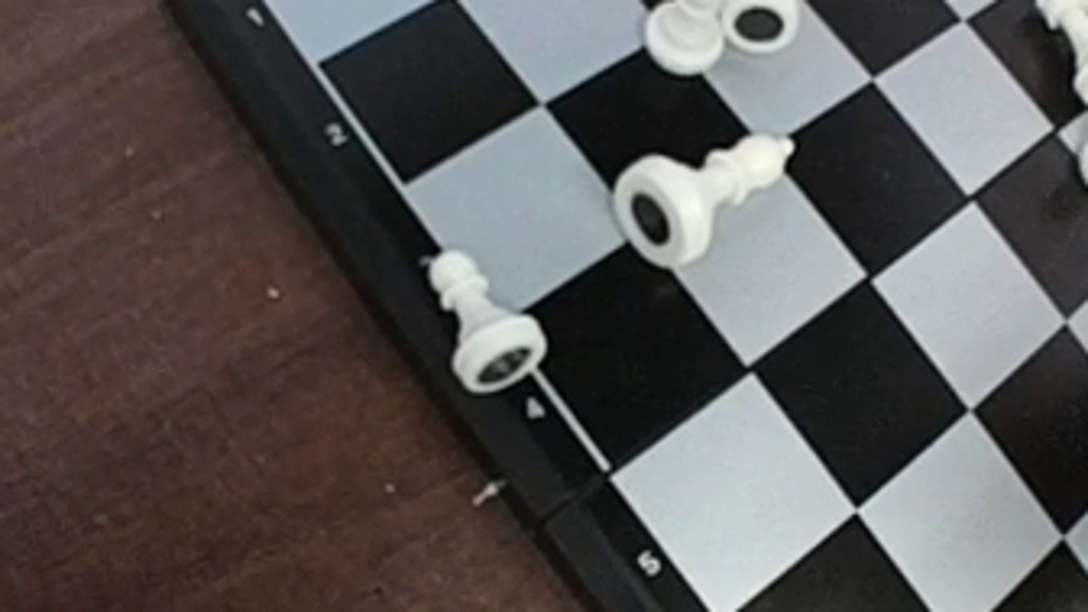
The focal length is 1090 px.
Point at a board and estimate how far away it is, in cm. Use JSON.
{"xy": [924, 480], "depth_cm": 19.3}
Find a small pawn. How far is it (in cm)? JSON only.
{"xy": [759, 17], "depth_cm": 21.3}
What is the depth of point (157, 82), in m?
0.216
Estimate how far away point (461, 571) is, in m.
0.193
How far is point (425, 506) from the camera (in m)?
0.196
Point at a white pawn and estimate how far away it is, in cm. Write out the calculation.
Location: (500, 344)
Opposite edges: (448, 250), (513, 381)
Span in pixels = √((513 - 448)² + (381 - 250)²) = 146 px
True span ≈ 2.5 cm
Distance from the camera = focal length × true span / span in pixels = 1090 × 2.5 / 146 = 18.7 cm
